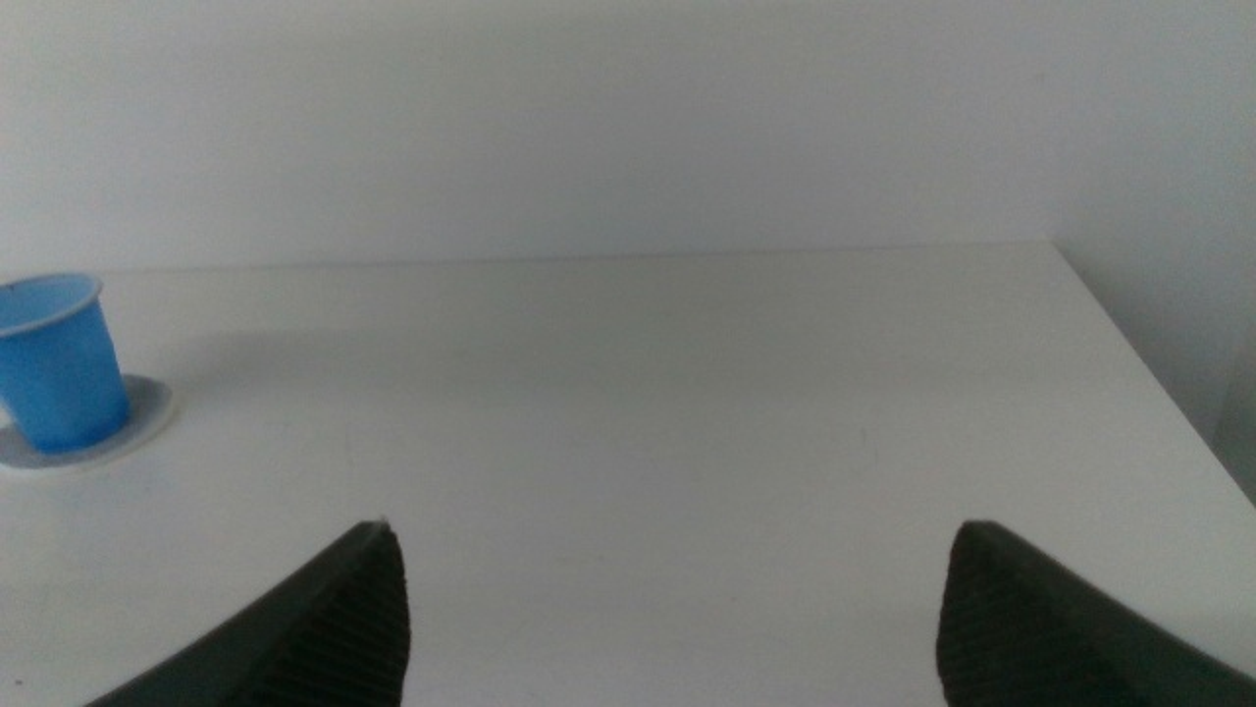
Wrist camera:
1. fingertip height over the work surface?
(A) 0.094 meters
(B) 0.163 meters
(B)
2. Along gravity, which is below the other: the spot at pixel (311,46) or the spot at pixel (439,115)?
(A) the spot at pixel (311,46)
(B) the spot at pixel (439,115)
(B)
